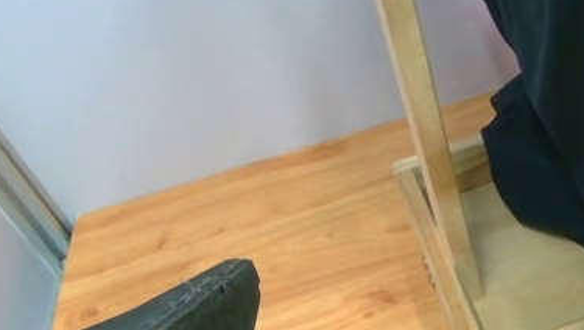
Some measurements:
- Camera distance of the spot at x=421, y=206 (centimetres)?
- It's roughly 54.0 centimetres from the lens.
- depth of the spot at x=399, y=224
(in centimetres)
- The spot at x=399, y=224 sits about 60.5 centimetres away.
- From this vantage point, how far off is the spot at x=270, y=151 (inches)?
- Somewhere near 29.5 inches.
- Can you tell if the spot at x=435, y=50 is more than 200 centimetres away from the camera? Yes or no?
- No.
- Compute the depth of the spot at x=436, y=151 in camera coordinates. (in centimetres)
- 41.7 centimetres or so.
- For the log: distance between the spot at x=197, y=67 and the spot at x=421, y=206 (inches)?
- ~10.7 inches
